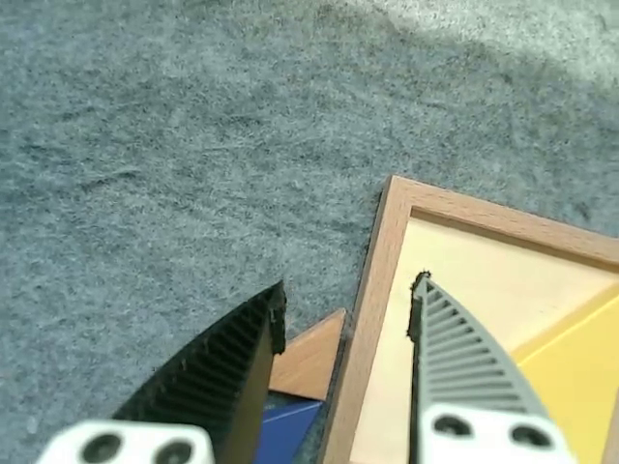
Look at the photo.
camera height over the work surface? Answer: It's 17.0 cm up.
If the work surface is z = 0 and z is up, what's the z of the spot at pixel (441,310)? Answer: It's 6.2 cm up.
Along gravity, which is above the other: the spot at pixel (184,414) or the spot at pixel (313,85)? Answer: The spot at pixel (184,414) is higher.
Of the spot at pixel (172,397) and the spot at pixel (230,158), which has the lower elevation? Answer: The spot at pixel (230,158) is lower.
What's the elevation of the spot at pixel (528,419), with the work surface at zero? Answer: It's 9.8 cm up.
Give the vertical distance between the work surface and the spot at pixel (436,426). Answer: It's 9.6 cm up.
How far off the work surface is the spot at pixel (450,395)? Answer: It's 8.9 cm up.
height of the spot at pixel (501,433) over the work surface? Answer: It's 10.0 cm up.
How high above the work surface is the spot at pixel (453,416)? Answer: It's 9.5 cm up.
